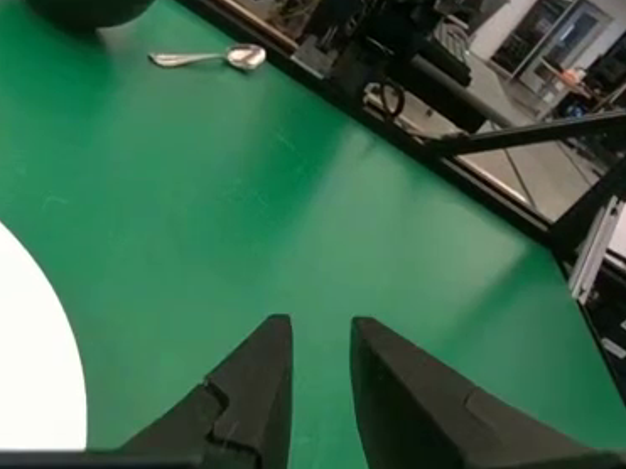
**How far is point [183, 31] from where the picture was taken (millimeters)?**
Approximately 605mm.

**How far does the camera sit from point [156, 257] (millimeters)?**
Approximately 318mm.

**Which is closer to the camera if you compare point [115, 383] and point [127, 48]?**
Point [115, 383].

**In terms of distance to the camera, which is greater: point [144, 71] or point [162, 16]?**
Point [162, 16].

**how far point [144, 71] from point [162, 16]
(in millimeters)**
Approximately 164mm.

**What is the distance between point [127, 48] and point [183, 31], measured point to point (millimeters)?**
Approximately 125mm.

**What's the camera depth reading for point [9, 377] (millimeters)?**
Approximately 206mm.

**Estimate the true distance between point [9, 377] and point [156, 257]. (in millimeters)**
Approximately 123mm.

